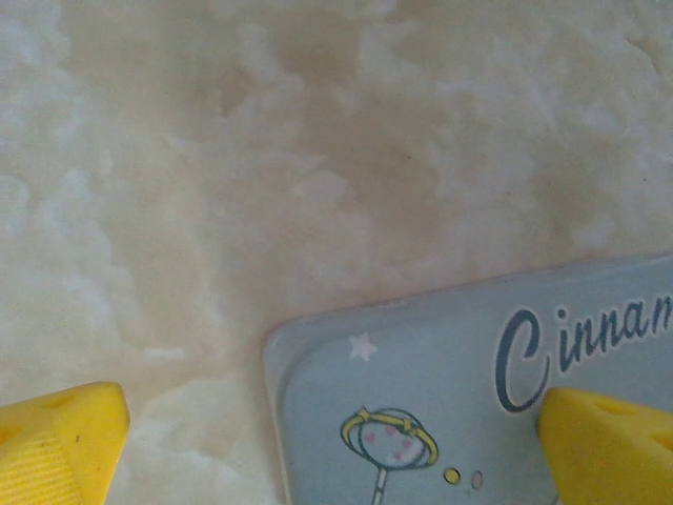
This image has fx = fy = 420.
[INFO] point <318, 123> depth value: 0.17 m
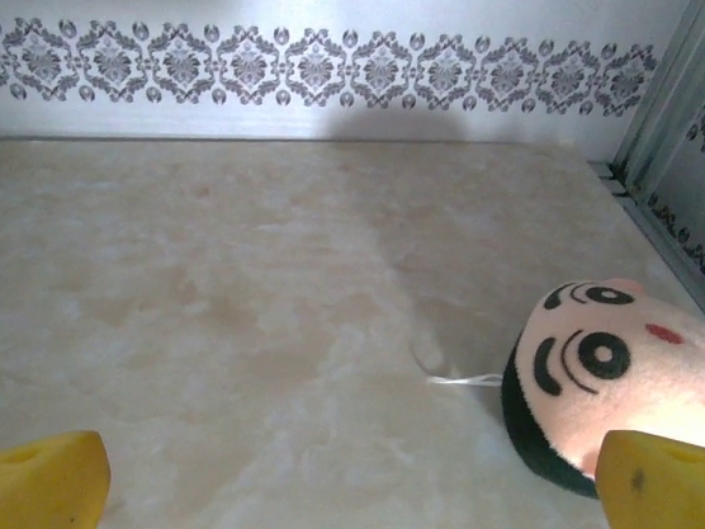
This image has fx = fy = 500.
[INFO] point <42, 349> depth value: 0.30 m
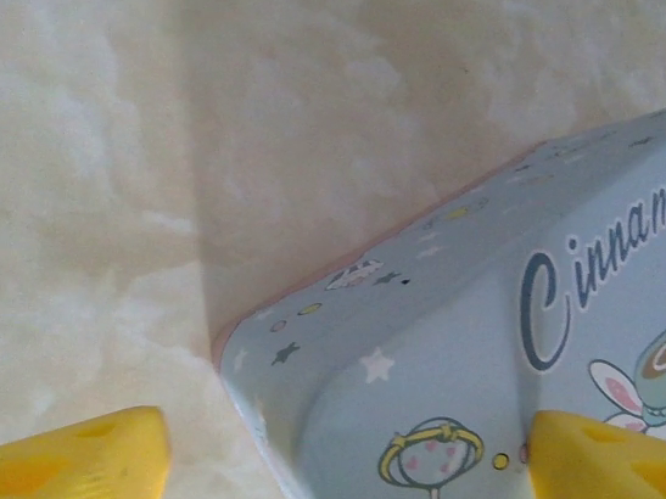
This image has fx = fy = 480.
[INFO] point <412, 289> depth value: 0.10 m
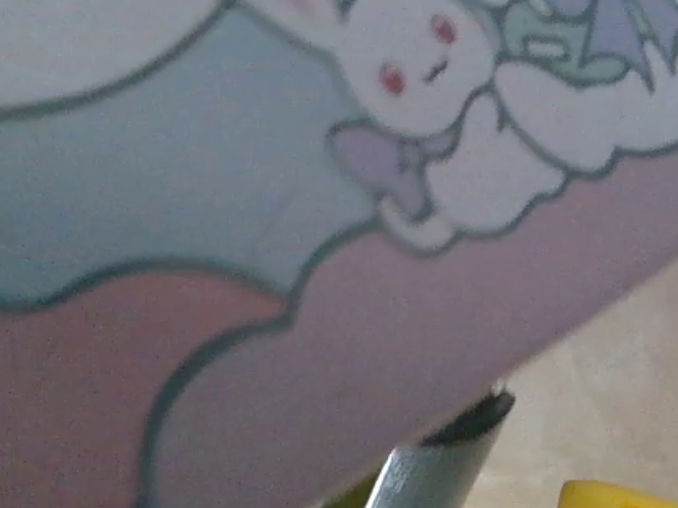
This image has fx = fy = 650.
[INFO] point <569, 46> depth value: 0.05 m
